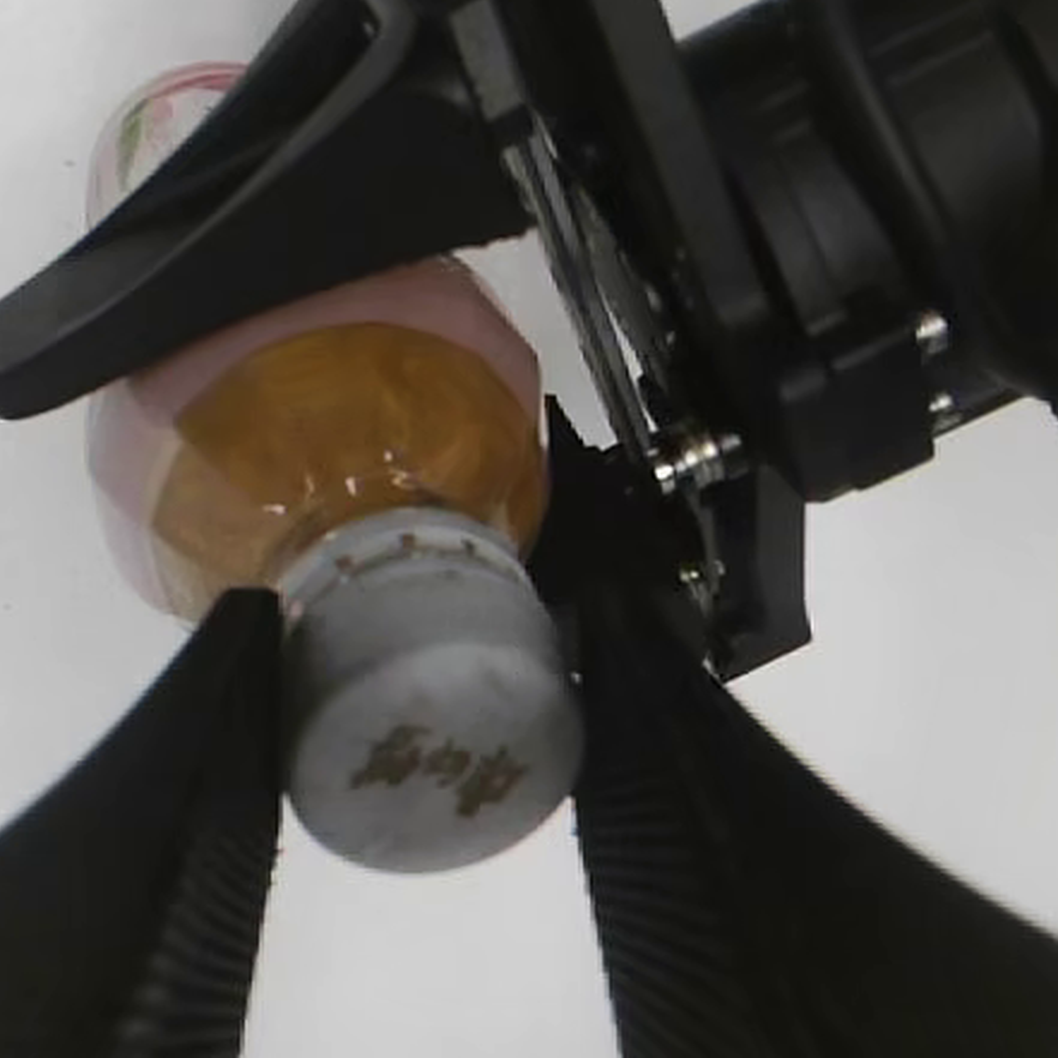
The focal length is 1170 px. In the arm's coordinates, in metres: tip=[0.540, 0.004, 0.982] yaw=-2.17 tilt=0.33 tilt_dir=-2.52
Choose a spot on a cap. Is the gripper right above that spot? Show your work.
Cap: pixel (421, 735)
Going straight down, the gripper lands at: (436, 685)
Error right in the picture ≈ -0.009 m
Error up in the picture ≈ 0.015 m (as if seen from straight overhead; perspective puts the point's pixel below the landing spot)
Picture right, in the arm's axes = (cos(yaw), sin(yaw)) = (cos(-2.17), sin(-2.17)) = (-0.564, -0.826)
Picture up, in the arm's axes = (-sin(yaw), cos(yaw)) = (0.826, -0.564)
Move = error right × picture right + error up × picture up = -0.009 × (-0.564, -0.826) + 0.015 × (0.826, -0.564) = (0.017, -0.001) m
Goal = tip + move = (0.540, 0.004) + (0.017, -0.001) = (0.557, 0.003) m
Distance to move = √(0.017² + (-0.001)²) = 0.017 m
Lined up (within 0.02 m)? 0.017 < 0.02, so yes
